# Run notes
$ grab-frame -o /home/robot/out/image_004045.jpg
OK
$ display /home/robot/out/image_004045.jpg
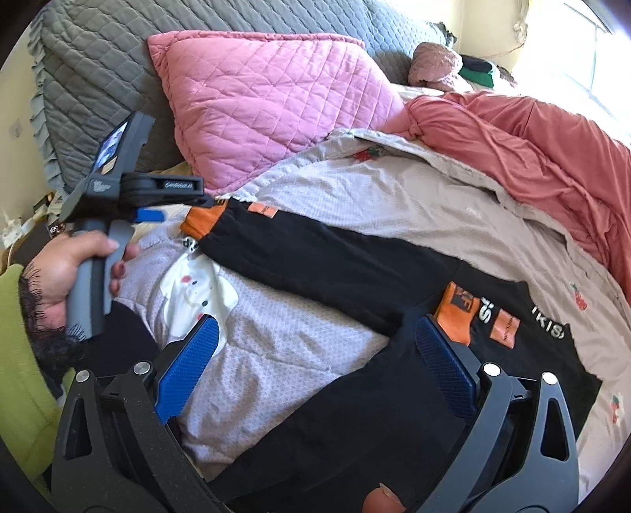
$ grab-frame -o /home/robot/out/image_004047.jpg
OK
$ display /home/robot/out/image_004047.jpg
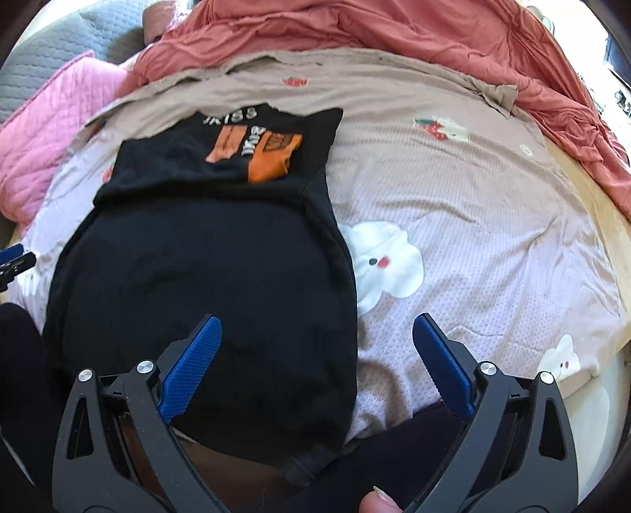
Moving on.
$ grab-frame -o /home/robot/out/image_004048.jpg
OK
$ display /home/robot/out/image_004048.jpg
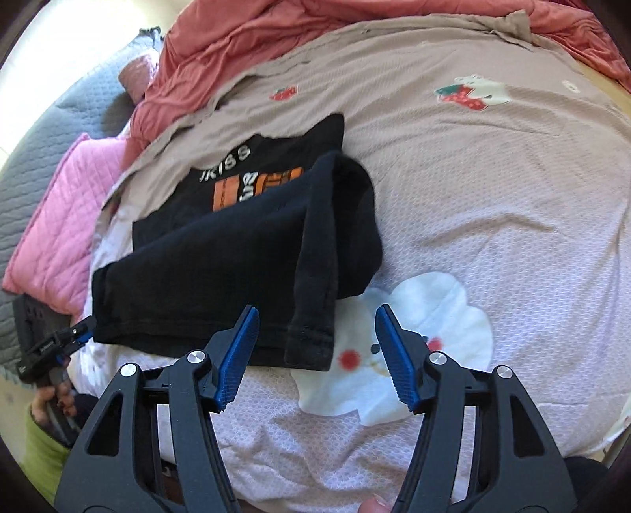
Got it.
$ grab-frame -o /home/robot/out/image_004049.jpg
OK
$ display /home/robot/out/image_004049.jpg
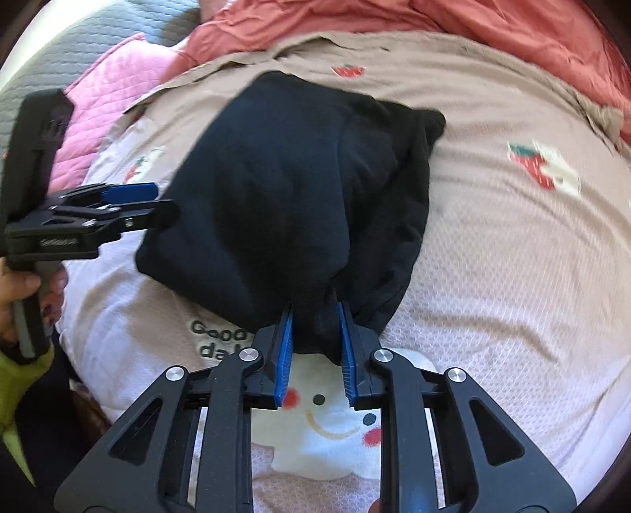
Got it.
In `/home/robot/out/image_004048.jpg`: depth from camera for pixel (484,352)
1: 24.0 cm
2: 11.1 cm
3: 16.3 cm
2: 11.1 cm
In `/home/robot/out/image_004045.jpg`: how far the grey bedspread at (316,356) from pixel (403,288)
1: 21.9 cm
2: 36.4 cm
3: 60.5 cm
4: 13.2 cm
4: 13.2 cm
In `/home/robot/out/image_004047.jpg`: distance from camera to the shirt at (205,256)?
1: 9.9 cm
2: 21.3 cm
2: 21.3 cm
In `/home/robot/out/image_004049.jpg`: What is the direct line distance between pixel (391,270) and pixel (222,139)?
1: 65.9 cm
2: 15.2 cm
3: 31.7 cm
2: 15.2 cm
